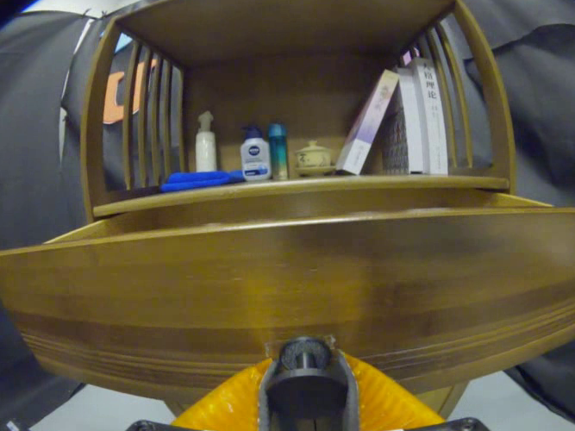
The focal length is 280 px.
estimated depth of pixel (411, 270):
121 mm.
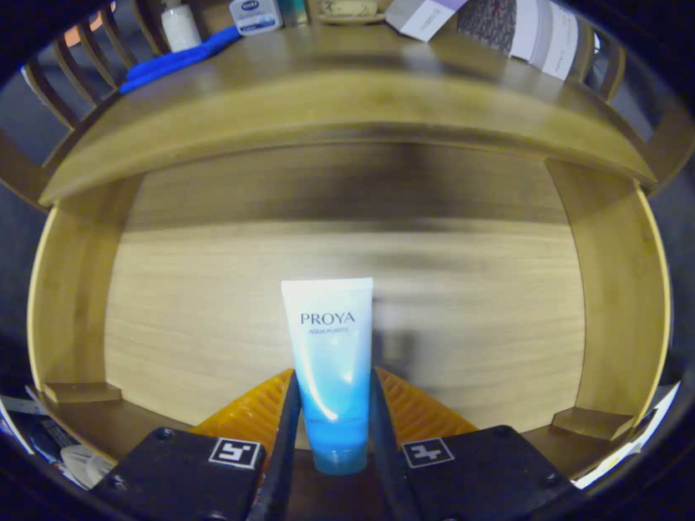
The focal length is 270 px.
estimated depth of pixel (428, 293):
184 mm.
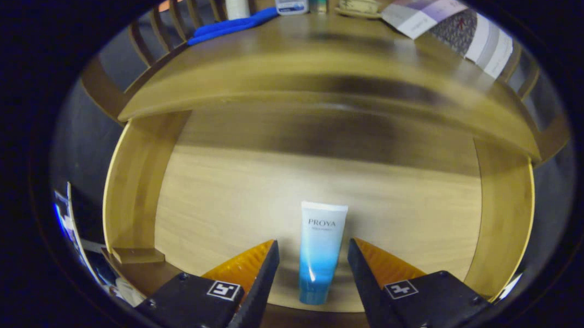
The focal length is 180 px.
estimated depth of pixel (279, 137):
223 mm.
